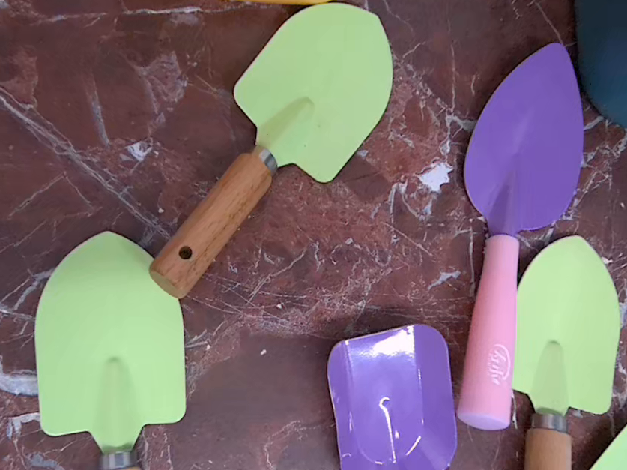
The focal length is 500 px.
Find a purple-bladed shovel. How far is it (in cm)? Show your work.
Pixel: (528, 139)
Edge pixels: (461, 382), (557, 43)
Apparent span = √((557 − 461)² + (382 − 43)²) = 352 px
Real span ≈ 19.7 cm
Distance from the camera = focal length × real span / apparent span = 500 × 19.7 / 352 = 28.0 cm
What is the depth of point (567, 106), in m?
0.301
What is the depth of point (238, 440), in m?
0.276
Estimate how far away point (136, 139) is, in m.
0.277
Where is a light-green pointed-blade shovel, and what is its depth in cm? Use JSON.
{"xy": [108, 320], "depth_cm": 26.4}
